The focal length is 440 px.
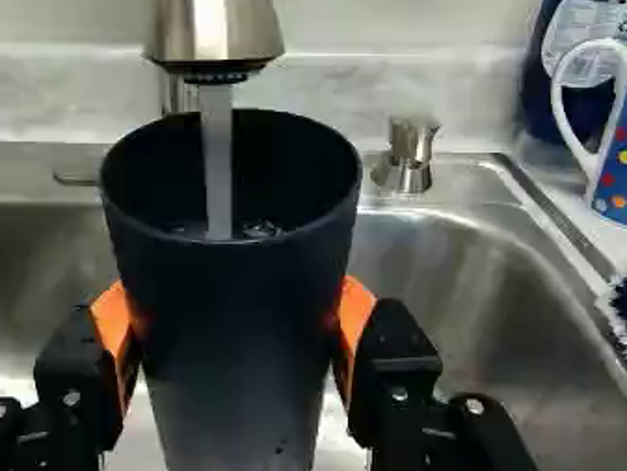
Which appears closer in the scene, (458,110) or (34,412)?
(34,412)

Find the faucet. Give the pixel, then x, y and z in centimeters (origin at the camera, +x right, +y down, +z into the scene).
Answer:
(211, 0), at (-3.5, -8.1, 14.4)

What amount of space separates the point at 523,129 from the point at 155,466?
479 mm

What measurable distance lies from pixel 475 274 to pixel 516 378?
0.081 meters

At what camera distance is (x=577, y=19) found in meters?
0.396

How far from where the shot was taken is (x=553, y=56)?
0.420 m

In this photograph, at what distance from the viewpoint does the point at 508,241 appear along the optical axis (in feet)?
1.237

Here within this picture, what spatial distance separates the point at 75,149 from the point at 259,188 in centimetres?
34.8

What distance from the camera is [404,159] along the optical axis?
405 mm

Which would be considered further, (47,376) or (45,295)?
(45,295)

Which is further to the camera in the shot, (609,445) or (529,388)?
(529,388)

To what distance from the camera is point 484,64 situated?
45.8 centimetres

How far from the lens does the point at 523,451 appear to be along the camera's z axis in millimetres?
123

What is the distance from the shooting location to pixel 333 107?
0.463m

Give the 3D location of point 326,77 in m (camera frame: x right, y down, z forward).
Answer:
(0.012, -0.159, 0.445)

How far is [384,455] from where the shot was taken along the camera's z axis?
0.382 feet

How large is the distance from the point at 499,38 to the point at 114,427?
485 millimetres

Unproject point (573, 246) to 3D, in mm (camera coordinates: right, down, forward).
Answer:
(190, 7, 373)
